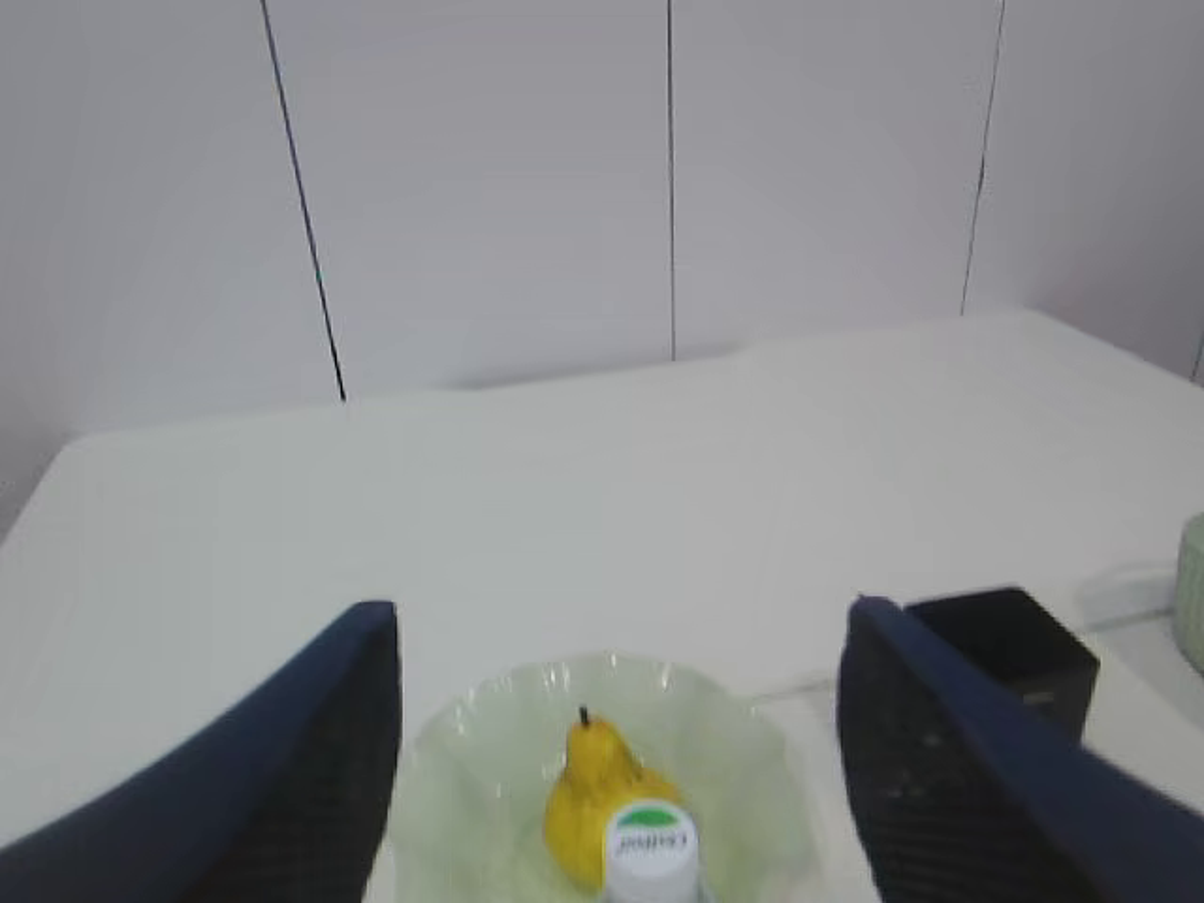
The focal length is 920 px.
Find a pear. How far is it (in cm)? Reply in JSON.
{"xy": [604, 779], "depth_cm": 46.2}
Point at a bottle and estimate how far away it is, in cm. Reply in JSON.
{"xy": [653, 866], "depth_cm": 30.0}
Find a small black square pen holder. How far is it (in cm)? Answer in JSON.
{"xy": [1001, 629], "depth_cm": 50.7}
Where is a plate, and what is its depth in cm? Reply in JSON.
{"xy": [478, 772], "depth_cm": 53.2}
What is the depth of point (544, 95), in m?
0.97
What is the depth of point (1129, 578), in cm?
70.5
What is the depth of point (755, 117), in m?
1.03
